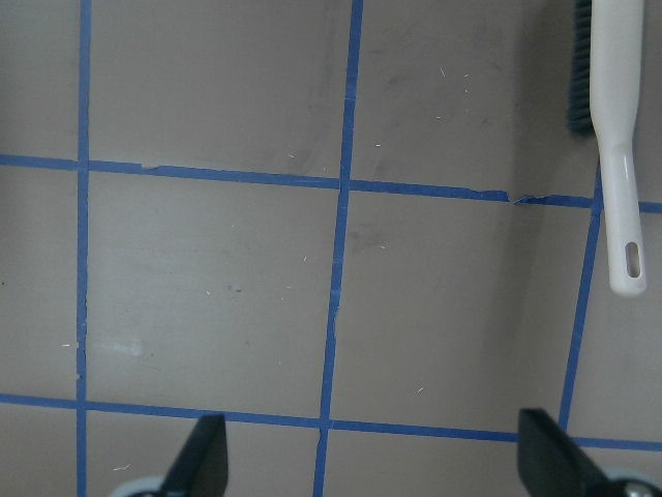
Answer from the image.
### Give the depth of the surface at (361,218) relative to the camera. Use centimetres.
It's 45.1 cm away.

### Give the depth of the surface at (267,71) relative to the camera. Use centimetres.
It's 43.2 cm away.

### Give the depth of the surface at (308,22) relative to the camera. Use centimetres.
It's 42.5 cm away.

### Give the depth of the surface at (490,199) relative to the camera. Use centimetres.
It's 44.7 cm away.

### Give the depth of the surface at (284,227) relative to the camera. Use centimetres.
It's 45.3 cm away.

### Give the depth of the surface at (446,33) relative to the camera. Use centimetres.
It's 42.6 cm away.

